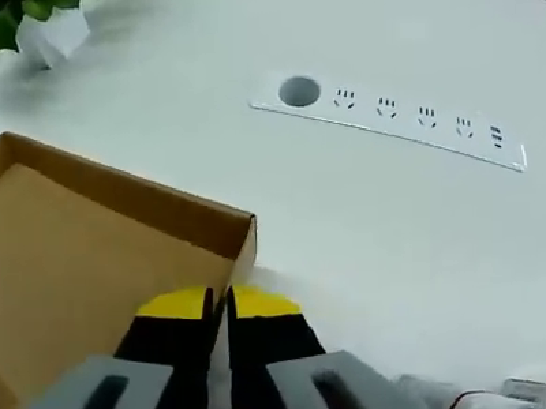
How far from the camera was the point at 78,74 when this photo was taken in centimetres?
33.8

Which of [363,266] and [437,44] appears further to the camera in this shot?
[437,44]

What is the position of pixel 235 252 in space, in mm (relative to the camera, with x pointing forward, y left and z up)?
(167, 21, -29)

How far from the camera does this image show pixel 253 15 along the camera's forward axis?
335mm

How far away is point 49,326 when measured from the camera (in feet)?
0.420

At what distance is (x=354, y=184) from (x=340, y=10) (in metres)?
0.268

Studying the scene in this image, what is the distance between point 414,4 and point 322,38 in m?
0.191

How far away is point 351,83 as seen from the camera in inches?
10.36

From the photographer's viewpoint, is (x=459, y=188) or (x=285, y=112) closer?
(x=459, y=188)

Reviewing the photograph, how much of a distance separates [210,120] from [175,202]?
0.130 meters

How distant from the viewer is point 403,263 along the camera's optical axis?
0.631ft

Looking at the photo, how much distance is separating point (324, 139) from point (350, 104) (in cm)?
5.0

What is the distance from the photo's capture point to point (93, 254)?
0.544 feet

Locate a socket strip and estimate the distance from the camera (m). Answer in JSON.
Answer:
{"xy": [393, 119], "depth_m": 0.242}

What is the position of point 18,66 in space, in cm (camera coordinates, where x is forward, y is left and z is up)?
(41.8, 59.5, 31.4)

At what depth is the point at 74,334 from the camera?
129mm

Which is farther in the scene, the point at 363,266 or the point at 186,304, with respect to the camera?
the point at 363,266

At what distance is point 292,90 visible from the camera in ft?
0.876

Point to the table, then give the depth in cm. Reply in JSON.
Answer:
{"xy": [436, 236], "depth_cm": 19.6}
